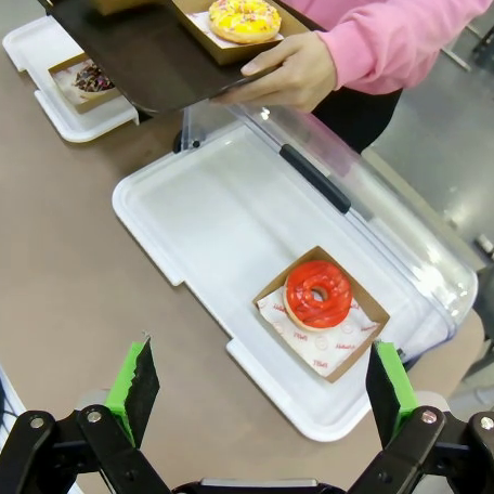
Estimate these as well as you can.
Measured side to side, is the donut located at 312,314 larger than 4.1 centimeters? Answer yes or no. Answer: yes
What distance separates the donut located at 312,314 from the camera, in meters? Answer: 0.486 meters
